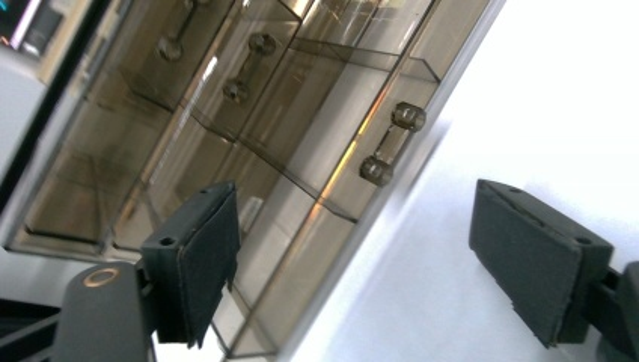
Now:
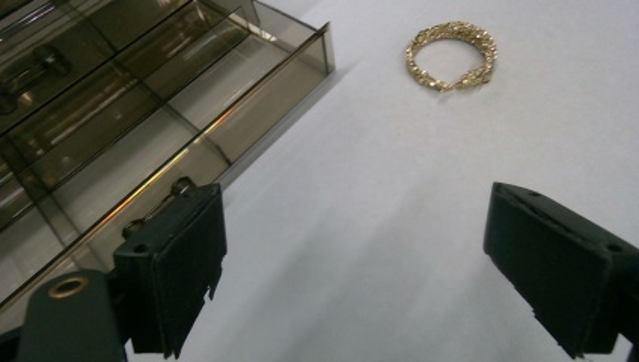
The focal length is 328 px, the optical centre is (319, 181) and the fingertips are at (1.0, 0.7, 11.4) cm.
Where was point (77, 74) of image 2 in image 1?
[280, 52]
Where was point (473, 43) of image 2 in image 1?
out of view
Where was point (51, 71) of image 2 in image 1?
[265, 50]
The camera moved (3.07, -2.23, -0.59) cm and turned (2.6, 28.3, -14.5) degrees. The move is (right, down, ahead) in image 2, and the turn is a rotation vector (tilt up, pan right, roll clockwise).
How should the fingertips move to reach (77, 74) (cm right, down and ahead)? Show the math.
Same point in image 1: (280, 52)
Lens distortion: small
Without the rotation = (280, 52) rotated by (-2.6, -28.3, 14.5) degrees = (135, 19)
Disparity in x = 135 - 77 = 58 px
Pixels from centre = 135 - 319 = -184 px
Depth = (focal length * move right - pixels from centre * move ahead) / disparity = (328 * 3.07 - (-184) * (-0.59)) / 58 = (1006.96 - 108.56) / 58 = 898.4 / 58 = 15.5 cm
Right of the camera ~ -11.6 cm
Down from the camera ~ -5.1 cm
From the fingertips = (right, down, depth) - fingertips = (-11.6, -5.1, 15.5) - (1.0, 0.7, 11.4) = (-12.6, -5.8, 4.1) cm
Between the fingers? no
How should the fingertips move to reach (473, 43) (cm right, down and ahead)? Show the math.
Same point in image 1: out of view, so can't triangulate
Estimated depth ~ 17.5 cm
Right of the camera = (x - centre x) * depth / focal length = (473 - 319) * 17.5 / 328 = 8.2 cm
Down from the camera = (y - centre y) * depth / focal length = (43 - 181) * 17.5 / 328 = -7.4 cm
From the fingertips = (right, down, depth) - fingertips = (8.2, -7.4, 17.5) - (1.0, 0.7, 11.4) = (7.2, -8.1, 6.1) cm
Between the fingers? no
